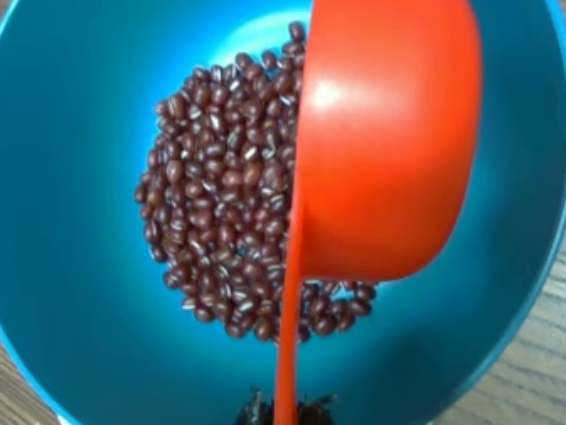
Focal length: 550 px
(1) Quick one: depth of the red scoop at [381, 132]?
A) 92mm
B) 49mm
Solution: A) 92mm
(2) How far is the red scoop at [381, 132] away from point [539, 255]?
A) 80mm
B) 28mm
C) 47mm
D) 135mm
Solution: C) 47mm
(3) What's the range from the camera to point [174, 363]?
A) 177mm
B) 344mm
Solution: A) 177mm
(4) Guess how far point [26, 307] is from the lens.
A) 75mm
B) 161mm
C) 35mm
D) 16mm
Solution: B) 161mm
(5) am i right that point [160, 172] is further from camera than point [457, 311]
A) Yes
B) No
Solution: A) Yes
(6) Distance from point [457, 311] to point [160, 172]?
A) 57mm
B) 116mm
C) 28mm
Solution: B) 116mm
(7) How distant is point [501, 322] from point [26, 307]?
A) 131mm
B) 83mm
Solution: A) 131mm
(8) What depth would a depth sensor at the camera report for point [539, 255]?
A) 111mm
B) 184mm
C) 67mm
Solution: A) 111mm
